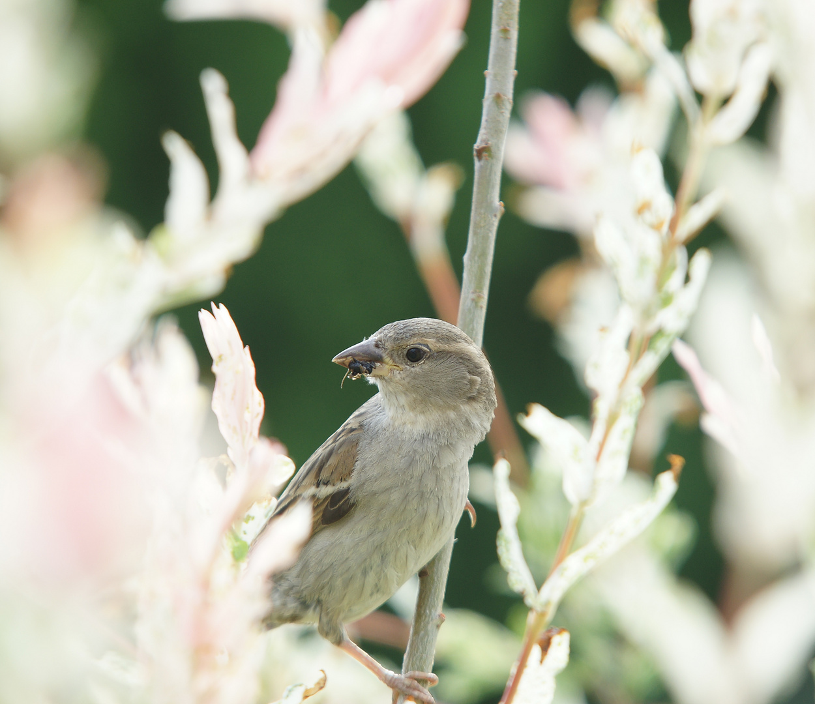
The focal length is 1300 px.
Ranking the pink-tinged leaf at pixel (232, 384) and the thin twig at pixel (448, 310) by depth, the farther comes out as the thin twig.
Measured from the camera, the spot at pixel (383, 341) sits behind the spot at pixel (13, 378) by 20 centimeters.
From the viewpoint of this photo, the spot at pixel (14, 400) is 22 centimeters away.
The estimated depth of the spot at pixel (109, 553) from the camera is 22 centimeters.
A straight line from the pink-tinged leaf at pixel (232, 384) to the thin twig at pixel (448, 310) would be 14 centimeters long.
